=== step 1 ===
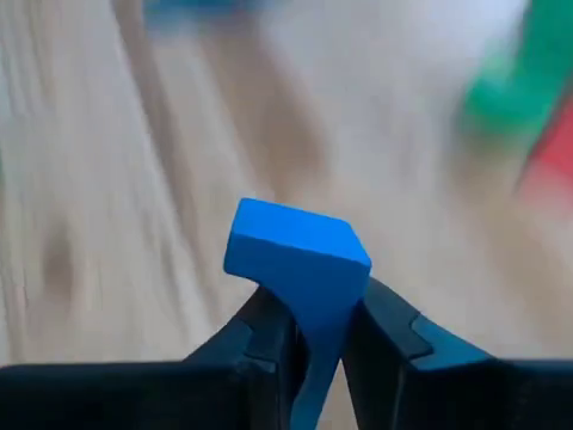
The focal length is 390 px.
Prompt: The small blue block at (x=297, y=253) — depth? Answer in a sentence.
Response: The camera is 79 millimetres from the small blue block at (x=297, y=253).

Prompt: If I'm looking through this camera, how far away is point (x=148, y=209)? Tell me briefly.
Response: Roughly 206 millimetres from the viewpoint.

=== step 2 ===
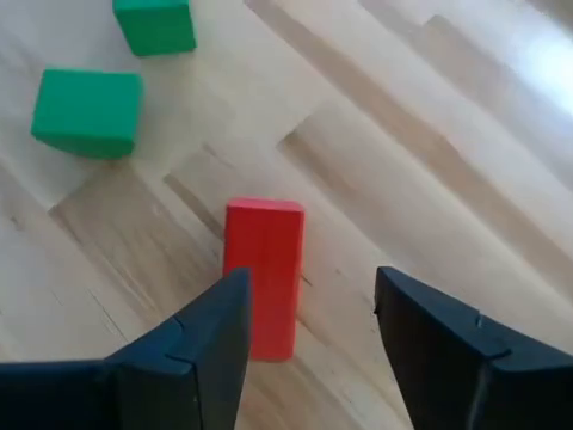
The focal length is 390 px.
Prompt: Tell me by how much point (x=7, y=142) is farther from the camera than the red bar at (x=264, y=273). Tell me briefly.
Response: Something like 29 millimetres.

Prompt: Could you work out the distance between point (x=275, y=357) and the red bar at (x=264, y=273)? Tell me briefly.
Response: Around 31 millimetres.

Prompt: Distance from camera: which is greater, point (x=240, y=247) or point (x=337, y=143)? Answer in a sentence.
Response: Point (x=337, y=143) is further.

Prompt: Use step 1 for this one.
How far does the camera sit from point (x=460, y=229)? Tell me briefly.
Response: Approximately 187 millimetres.

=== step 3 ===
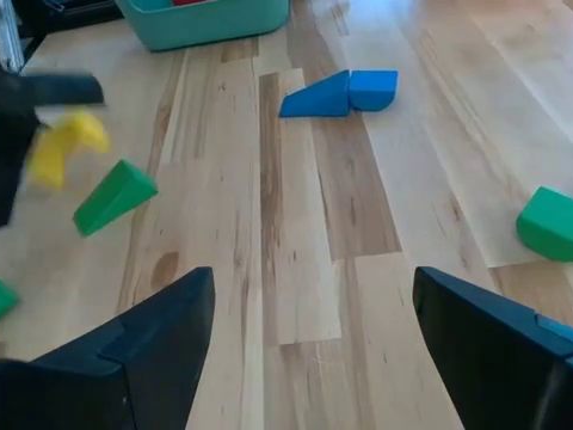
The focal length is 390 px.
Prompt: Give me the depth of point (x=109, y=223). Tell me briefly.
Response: Estimated at 292 millimetres.

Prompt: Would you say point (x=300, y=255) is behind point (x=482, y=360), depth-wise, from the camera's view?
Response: Yes.

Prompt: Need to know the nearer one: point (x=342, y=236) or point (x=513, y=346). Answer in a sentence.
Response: Point (x=513, y=346) is the nearer one.

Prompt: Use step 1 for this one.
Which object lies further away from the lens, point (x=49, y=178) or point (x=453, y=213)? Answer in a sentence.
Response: It would be point (x=49, y=178).

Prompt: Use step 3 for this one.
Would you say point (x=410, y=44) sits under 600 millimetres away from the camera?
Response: Yes.

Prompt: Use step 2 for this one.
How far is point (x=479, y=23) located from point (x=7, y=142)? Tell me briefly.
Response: About 234 millimetres apart.

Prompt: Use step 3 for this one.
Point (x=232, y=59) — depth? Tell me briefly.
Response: Looks like 421 millimetres.

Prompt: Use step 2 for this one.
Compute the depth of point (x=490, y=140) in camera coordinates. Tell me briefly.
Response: Roughly 185 millimetres.

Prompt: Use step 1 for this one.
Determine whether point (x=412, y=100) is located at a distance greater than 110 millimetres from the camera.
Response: Yes.

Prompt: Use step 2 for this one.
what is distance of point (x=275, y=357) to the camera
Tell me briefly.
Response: Around 139 millimetres.

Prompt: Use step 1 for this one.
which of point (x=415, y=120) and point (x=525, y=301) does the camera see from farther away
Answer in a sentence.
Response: Point (x=415, y=120) is further.

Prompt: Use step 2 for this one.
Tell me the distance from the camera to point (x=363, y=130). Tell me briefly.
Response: Somewhere near 181 millimetres.

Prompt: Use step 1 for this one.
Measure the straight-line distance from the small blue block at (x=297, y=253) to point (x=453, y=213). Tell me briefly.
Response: Straight line: 137 millimetres.

